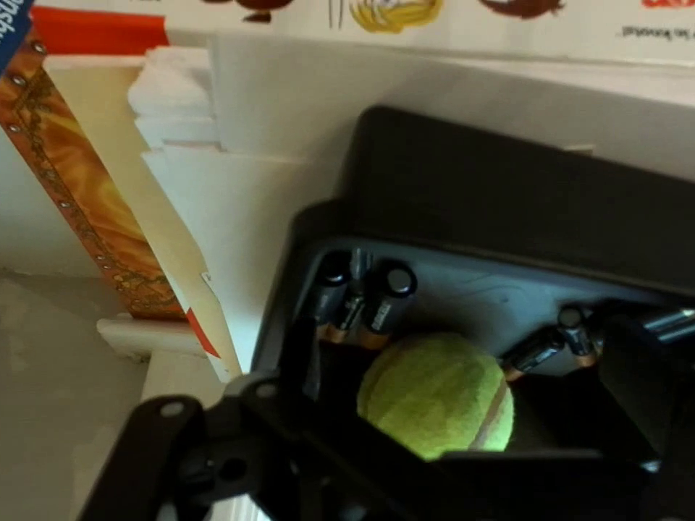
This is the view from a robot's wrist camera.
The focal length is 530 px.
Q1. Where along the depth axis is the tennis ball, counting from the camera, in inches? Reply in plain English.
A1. I'd estimate 7.7 inches.

